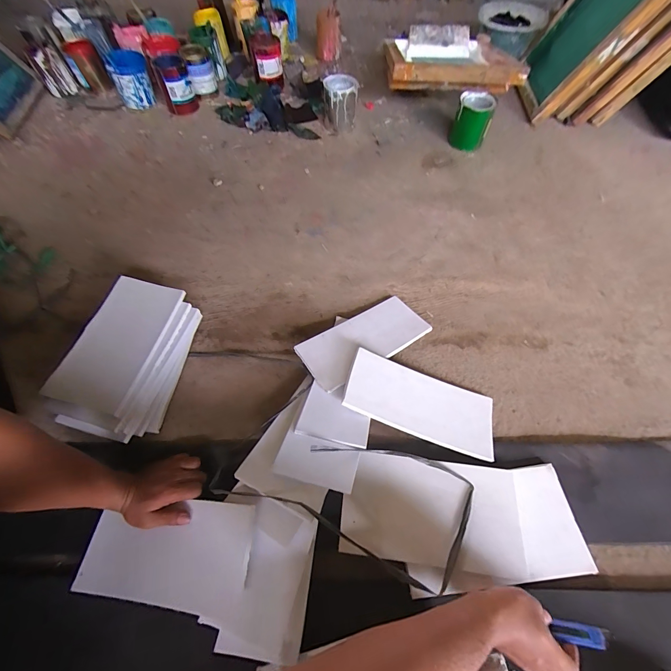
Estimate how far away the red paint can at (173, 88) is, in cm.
103.8
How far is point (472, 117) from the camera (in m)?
0.946
